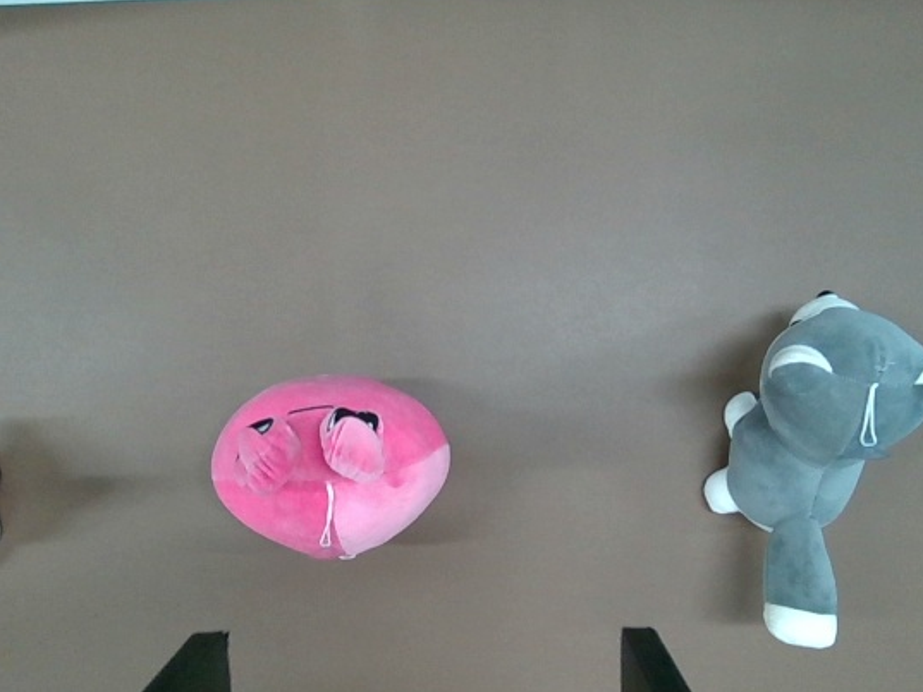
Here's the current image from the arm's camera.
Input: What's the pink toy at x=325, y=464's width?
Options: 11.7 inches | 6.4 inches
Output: 6.4 inches
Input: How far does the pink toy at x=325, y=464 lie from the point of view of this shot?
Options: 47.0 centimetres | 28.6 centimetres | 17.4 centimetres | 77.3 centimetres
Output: 47.0 centimetres
